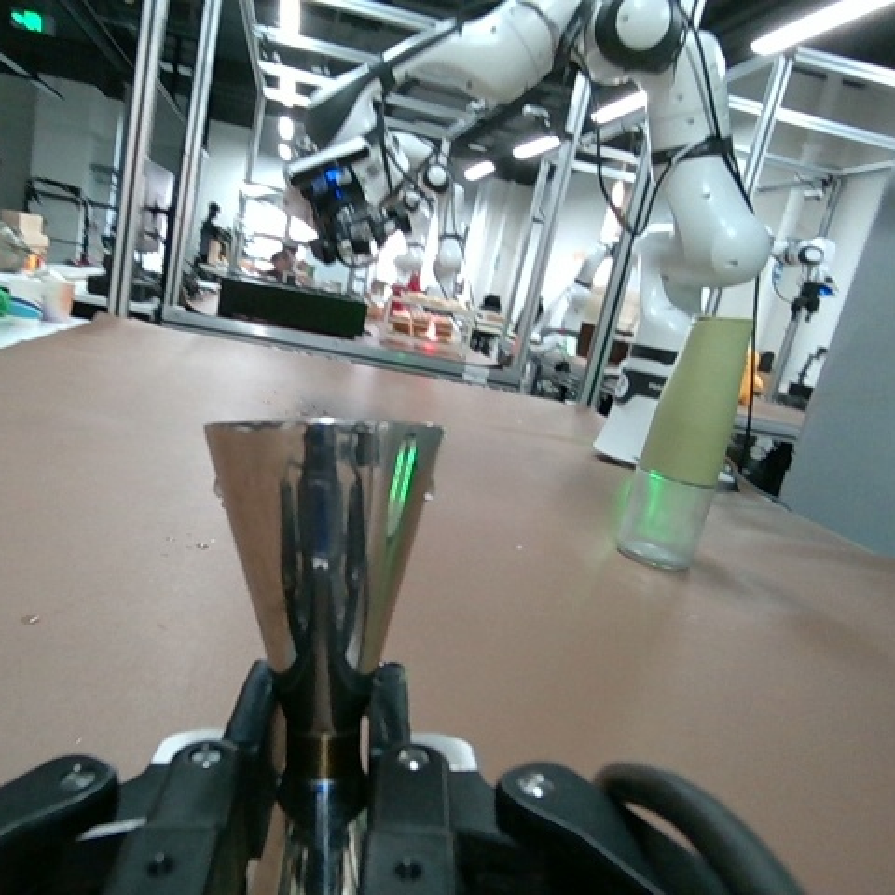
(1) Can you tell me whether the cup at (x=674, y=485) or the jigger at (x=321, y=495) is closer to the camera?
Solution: The jigger.
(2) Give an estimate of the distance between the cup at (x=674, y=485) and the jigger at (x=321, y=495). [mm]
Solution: 601mm.
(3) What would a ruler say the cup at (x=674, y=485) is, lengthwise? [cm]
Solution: 22.9cm.
